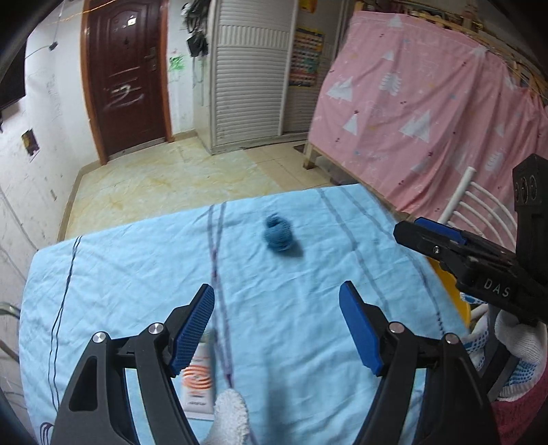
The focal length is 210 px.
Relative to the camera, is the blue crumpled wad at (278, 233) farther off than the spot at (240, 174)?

no

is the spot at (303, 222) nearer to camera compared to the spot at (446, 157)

yes

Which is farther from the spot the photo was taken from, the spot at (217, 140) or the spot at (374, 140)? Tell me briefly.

Looks like the spot at (217, 140).

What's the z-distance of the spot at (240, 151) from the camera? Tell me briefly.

About 1.931 m from the camera.

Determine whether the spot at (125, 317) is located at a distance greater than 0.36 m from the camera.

no

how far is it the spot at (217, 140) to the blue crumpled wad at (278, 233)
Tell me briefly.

1.848 m

